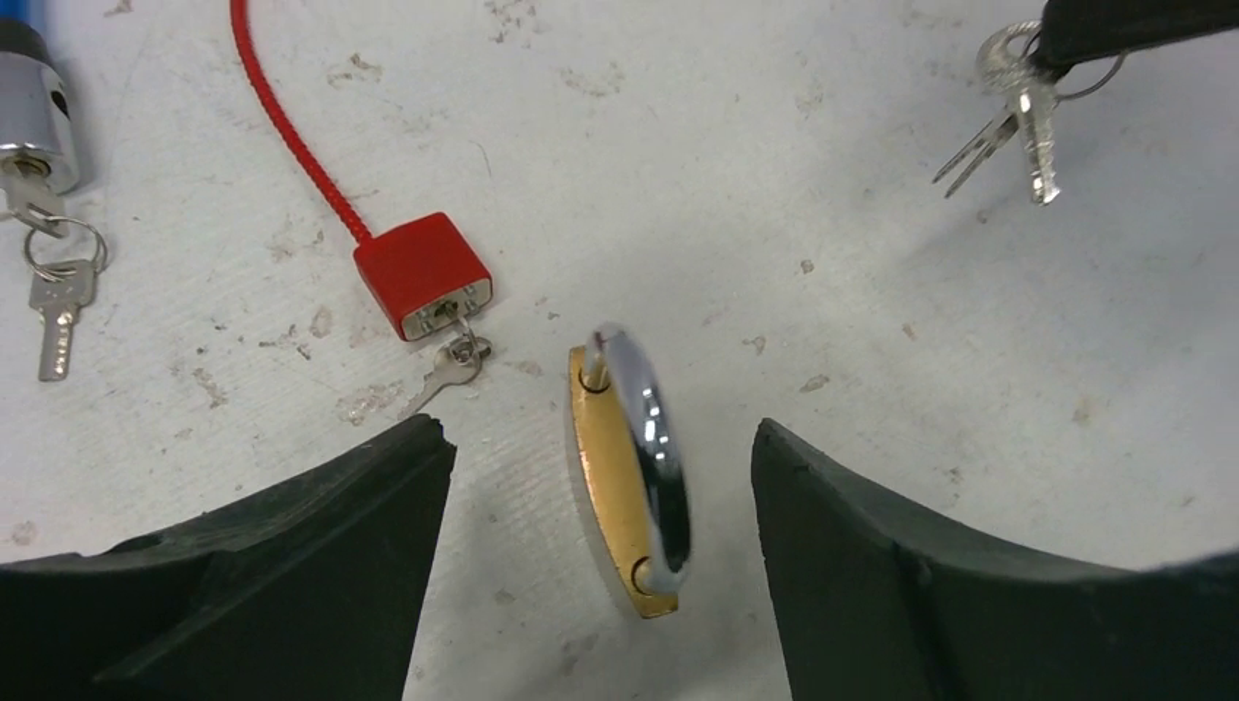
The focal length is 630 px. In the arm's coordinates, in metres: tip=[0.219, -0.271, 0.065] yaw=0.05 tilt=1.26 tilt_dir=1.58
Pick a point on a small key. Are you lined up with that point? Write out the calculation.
Small key: pixel (62, 295)
Going straight down, the gripper lands at: (594, 431)
Gap right in the picture ≈ -0.171 m
Gap up in the picture ≈ 0.053 m
Picture right, in the arm's axes = (cos(yaw), sin(yaw)) = (cos(0.05), sin(0.05)) = (0.999, 0.050)
Picture up, in the arm's axes = (-sin(yaw), cos(yaw)) = (-0.050, 0.999)
Move = gap right × picture right + gap up × picture up = -0.171 × (0.999, 0.050) + 0.053 × (-0.050, 0.999) = (-0.173, 0.044) m
New position = tip + move = (0.219, -0.271) + (-0.173, 0.044) = (0.046, -0.227) m
Distance to move = √((-0.173)² + 0.044²) = 0.179 m
Lined up (within 0.02 m)? 0.179 ≥ 0.02, so no
